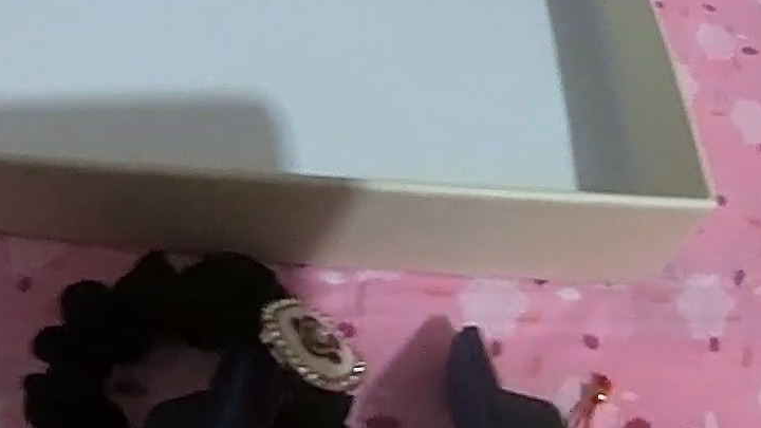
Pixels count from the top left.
[INFO] the white oval charm located at <314, 345> max extent: 2 centimeters
[INFO] the white tray located at <245, 212> / the black scrunchie located at <97, 392> distance: 4 centimeters
